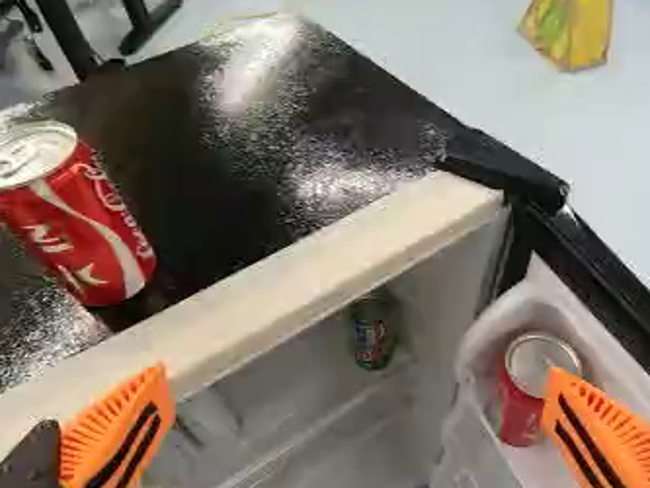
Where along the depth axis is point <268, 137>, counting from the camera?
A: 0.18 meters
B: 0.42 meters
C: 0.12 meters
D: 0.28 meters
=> B
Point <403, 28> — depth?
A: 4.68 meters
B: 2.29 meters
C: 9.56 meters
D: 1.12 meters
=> B
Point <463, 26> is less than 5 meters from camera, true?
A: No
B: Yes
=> B
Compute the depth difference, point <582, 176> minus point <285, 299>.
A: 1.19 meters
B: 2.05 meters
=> A
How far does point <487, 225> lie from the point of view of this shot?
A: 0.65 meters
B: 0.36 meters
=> B
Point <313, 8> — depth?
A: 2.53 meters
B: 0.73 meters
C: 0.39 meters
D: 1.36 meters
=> A
